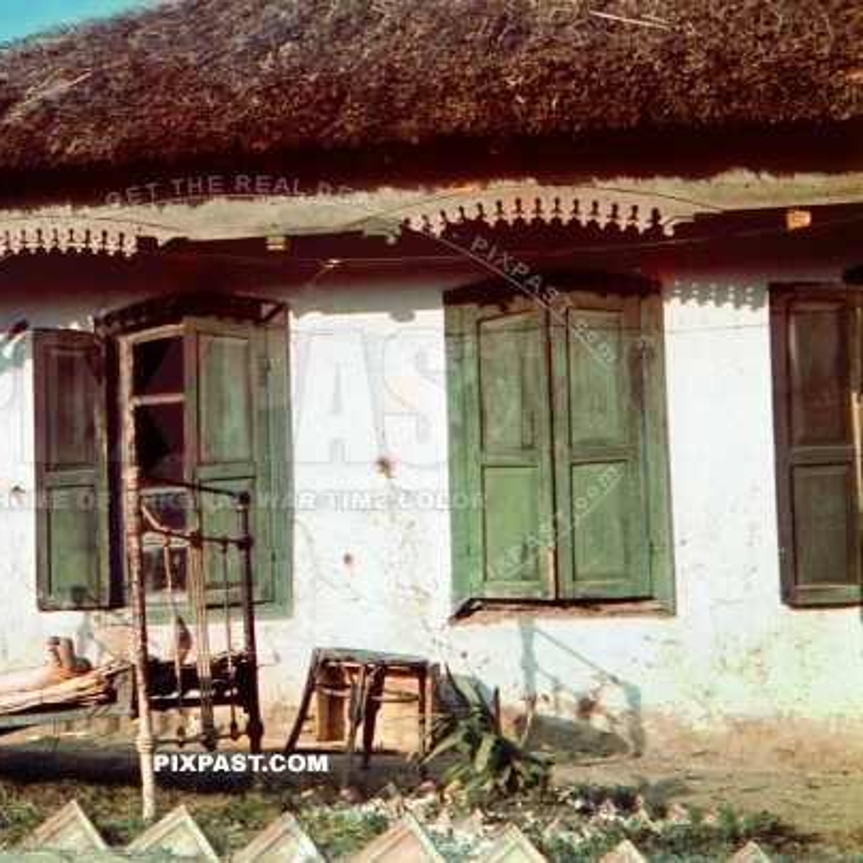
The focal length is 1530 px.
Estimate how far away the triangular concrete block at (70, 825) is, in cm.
528.5
